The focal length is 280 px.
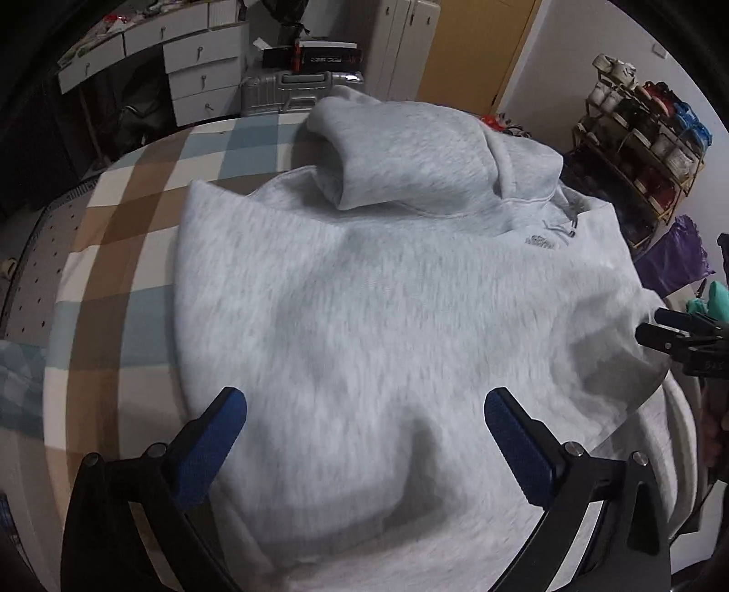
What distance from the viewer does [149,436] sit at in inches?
5.80

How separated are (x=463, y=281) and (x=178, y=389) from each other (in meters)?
0.223

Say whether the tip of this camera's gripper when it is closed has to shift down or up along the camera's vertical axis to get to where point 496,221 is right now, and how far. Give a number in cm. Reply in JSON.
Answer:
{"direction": "up", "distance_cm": 12.3}

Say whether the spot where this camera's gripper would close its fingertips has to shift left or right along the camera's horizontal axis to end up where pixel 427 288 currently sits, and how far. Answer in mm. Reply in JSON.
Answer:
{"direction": "right", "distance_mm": 42}

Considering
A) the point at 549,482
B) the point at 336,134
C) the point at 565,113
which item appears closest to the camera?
the point at 549,482

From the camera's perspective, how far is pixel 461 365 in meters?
0.159

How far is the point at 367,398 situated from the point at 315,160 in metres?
0.291

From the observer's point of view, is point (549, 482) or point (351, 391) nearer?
point (549, 482)

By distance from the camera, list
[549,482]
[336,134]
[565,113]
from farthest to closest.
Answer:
[565,113] → [336,134] → [549,482]

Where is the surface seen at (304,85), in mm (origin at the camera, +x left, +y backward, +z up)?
(220, -773, 829)

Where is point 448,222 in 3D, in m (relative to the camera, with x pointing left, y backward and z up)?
(-0.080, -0.246, 0.082)

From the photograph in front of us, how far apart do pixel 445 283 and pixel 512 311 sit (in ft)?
0.181

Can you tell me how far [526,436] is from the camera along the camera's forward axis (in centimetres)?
7.2

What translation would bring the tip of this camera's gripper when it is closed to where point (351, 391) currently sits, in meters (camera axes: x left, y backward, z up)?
(0.006, -0.007, -0.008)

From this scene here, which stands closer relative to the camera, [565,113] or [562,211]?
[562,211]

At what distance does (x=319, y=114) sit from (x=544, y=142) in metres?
1.815

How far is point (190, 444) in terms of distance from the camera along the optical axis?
0.208 ft

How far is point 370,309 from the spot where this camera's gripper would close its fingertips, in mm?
50

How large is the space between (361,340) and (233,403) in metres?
0.080

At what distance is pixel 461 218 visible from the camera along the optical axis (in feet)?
0.817

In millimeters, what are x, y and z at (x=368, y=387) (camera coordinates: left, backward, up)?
(-3, -141, -41)

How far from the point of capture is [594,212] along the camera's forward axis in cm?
27.7

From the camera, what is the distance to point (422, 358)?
0.158 m

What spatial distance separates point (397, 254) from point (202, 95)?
1.342 m

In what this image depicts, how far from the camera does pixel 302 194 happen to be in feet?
0.790

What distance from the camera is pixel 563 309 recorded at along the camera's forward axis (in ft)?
0.613
